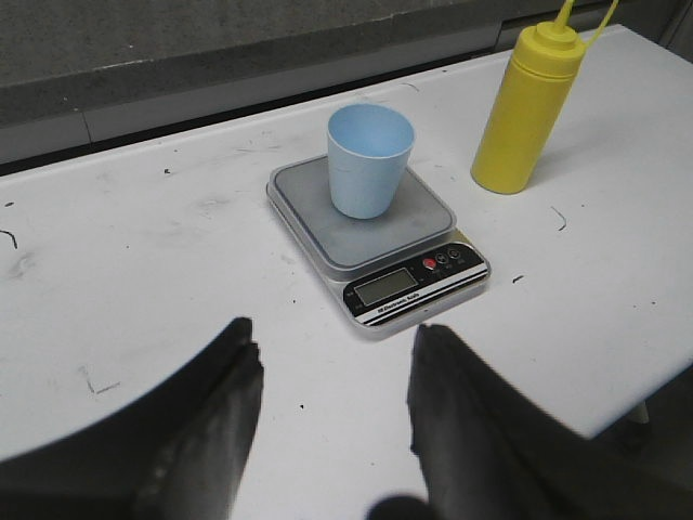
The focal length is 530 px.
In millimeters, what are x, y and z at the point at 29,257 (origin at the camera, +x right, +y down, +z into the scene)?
(-279, 19, 470)

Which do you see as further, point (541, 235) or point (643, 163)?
point (643, 163)

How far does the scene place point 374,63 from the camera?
0.709m

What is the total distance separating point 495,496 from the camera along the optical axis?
0.077m

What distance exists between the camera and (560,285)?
50.5 cm

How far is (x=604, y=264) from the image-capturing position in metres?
0.530

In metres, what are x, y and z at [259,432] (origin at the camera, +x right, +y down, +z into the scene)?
(-0.063, 0.141, 0.381)

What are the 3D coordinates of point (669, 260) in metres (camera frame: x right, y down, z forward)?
(0.327, 0.025, 0.543)

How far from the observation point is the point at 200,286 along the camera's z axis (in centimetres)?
46.5

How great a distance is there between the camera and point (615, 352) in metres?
0.458

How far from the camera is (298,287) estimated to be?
1.551 feet

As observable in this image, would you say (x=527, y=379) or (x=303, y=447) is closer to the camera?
(x=303, y=447)

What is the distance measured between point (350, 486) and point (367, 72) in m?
0.527

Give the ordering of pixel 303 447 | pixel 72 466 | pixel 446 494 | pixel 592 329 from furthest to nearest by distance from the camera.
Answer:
pixel 592 329, pixel 303 447, pixel 446 494, pixel 72 466

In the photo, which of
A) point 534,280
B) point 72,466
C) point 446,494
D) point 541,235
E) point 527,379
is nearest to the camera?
point 72,466

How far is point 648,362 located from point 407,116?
38.9 centimetres

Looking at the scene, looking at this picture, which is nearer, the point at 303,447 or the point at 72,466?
the point at 72,466

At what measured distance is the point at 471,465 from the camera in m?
0.086

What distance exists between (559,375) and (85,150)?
20.48 inches

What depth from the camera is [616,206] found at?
1.949 ft

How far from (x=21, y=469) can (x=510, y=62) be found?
1.709ft

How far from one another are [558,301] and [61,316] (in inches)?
16.89

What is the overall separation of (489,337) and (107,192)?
39.3 cm
